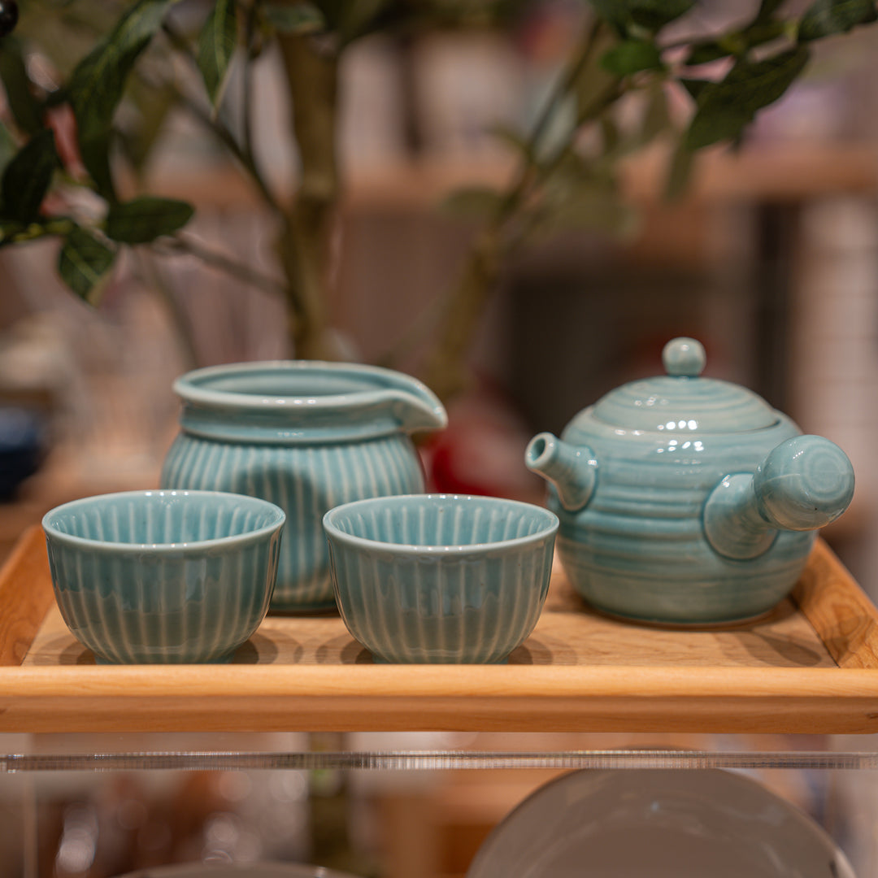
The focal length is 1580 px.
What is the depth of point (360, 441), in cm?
62.6
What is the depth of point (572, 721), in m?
0.545
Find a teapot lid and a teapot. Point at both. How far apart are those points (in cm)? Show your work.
Teapot lid: at (684, 397), depth: about 62.3 cm
Teapot: at (688, 496), depth: about 59.8 cm
Gap in the image plane: about 3.8 cm
Depth gap = 62.3 - 59.8 = 2.5 cm
Straight-line distance = sqrt(gap in the image plane^2 + depth gap^2) = sqrt(3.8^2 + 2.5^2) = 4.5 cm
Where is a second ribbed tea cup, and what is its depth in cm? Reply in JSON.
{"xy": [441, 575], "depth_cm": 54.2}
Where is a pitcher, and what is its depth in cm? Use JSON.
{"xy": [301, 449], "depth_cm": 61.5}
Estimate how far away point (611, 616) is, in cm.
62.7
